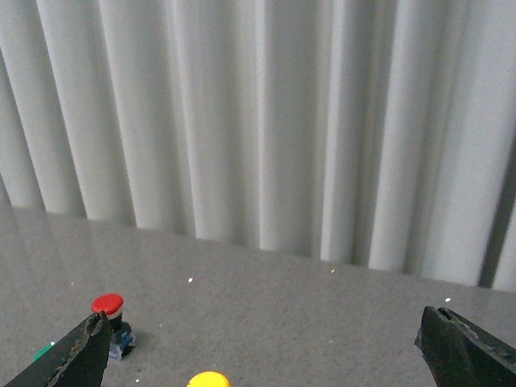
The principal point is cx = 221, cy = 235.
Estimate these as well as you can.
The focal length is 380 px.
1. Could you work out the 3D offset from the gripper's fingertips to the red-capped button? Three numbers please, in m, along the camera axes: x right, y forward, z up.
(-0.142, 0.357, -0.059)
